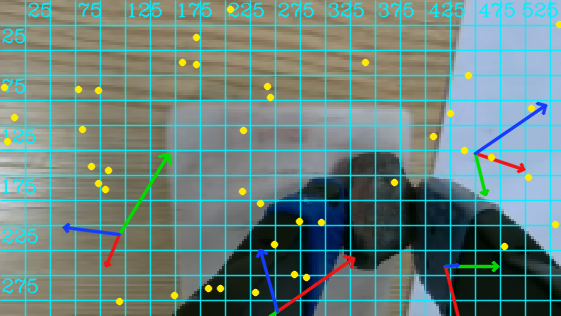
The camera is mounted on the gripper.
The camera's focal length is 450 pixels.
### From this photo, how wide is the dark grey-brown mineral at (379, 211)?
2.1 cm

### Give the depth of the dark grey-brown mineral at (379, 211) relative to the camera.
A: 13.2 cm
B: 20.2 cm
A: 13.2 cm

